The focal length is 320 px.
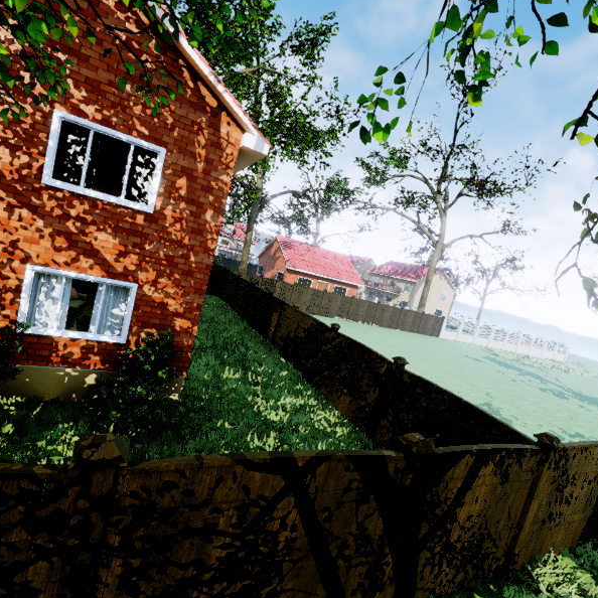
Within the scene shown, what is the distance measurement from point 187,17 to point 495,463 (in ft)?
22.5

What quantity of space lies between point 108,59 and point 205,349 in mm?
8881

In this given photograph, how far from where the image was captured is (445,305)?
60371mm

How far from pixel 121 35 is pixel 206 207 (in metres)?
3.53

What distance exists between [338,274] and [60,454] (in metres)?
34.8

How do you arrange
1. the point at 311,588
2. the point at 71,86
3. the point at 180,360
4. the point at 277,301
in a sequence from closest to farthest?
1. the point at 311,588
2. the point at 71,86
3. the point at 180,360
4. the point at 277,301

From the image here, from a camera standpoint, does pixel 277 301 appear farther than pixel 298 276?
No

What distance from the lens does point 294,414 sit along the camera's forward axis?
9177 mm

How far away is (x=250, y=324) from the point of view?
1838 centimetres

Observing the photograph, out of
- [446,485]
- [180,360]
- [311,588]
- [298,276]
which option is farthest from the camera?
[298,276]

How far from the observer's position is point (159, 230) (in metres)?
7.11

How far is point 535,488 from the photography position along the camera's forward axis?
530 centimetres

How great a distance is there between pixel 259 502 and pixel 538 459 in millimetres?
4779

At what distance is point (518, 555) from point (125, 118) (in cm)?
1072

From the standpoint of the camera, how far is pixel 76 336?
6818 mm

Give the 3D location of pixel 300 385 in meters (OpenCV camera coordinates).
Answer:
(0.04, 3.02, 11.37)

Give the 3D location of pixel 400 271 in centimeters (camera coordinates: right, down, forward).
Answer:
(1914, -526, 6157)

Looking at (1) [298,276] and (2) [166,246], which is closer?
(2) [166,246]

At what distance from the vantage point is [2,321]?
624 cm

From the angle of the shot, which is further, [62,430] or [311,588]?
[62,430]

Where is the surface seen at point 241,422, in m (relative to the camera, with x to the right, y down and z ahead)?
(-1.40, 2.97, 7.77)

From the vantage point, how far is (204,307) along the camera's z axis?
65.3 ft

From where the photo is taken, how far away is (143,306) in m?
7.30
